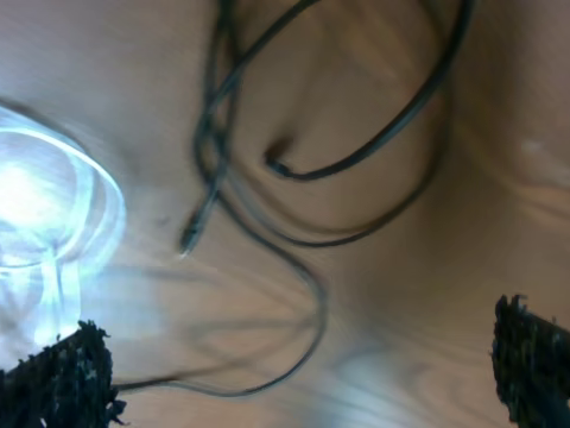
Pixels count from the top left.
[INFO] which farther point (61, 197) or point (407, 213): point (407, 213)
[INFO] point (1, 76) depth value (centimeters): 19.2
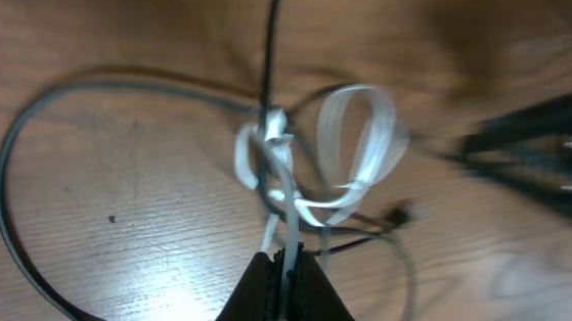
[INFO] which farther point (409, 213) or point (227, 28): point (409, 213)
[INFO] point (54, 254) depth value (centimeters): 20.4
